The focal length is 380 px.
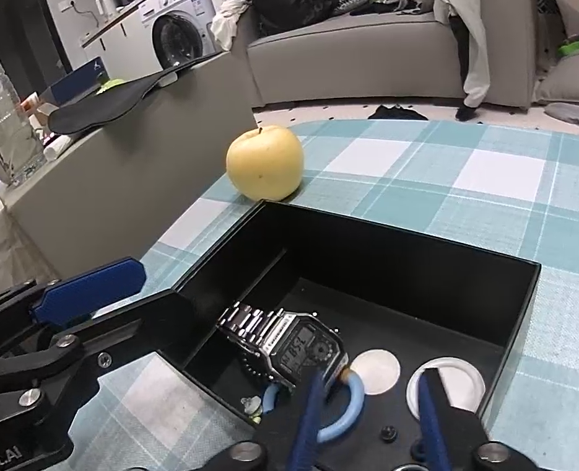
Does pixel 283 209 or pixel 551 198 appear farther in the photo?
pixel 551 198

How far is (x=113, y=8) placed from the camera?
2.221m

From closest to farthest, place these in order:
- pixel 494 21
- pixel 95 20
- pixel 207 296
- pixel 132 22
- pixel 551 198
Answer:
pixel 207 296
pixel 551 198
pixel 494 21
pixel 132 22
pixel 95 20

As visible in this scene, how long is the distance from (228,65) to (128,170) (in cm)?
20.1

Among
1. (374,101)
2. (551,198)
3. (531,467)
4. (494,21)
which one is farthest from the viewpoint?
(374,101)

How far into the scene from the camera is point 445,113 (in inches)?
47.15

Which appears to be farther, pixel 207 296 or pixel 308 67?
pixel 308 67

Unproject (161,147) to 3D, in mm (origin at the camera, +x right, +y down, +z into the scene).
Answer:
(-163, -111, 454)

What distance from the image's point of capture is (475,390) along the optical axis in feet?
0.554

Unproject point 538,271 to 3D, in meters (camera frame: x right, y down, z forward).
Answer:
(0.103, 0.013, 0.134)

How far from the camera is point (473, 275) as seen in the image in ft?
0.551

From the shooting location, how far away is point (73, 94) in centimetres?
130.0

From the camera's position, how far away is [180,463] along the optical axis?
0.199 m

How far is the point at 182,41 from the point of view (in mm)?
1979

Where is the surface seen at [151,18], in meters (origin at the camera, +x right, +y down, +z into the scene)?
(-0.910, -1.323, 1.973)

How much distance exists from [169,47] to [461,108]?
175.2 cm

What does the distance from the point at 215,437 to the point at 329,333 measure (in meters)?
0.098

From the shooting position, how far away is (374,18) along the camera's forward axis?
1.235 meters

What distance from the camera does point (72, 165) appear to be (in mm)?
377

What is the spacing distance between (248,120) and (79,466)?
0.477 metres

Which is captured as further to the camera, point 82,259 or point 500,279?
point 82,259

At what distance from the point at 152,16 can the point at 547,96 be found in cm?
213.5

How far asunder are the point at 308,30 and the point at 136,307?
1.514m
